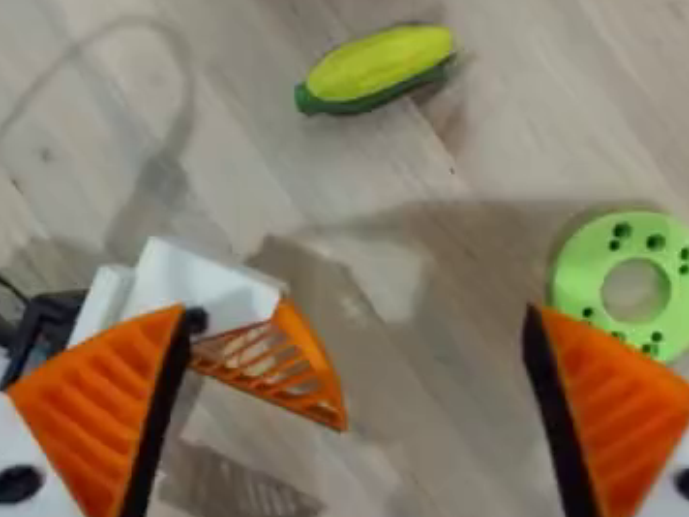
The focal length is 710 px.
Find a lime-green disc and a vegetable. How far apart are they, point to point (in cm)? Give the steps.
Lime-green disc: at (631, 285), depth ≈ 41.3 cm
Vegetable: at (380, 66), depth ≈ 39.0 cm
Difference in the image plane ≈ 19.0 cm
Depth difference = 41.3 - 39.0 = 2.3 cm
Total distance = sqrt(difference in the image plane^2 + depth difference^2) = sqrt(19.0^2 + 2.3^2) = 19.1 cm
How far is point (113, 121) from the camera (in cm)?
43.9
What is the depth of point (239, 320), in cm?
26.2
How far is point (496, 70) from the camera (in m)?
0.413
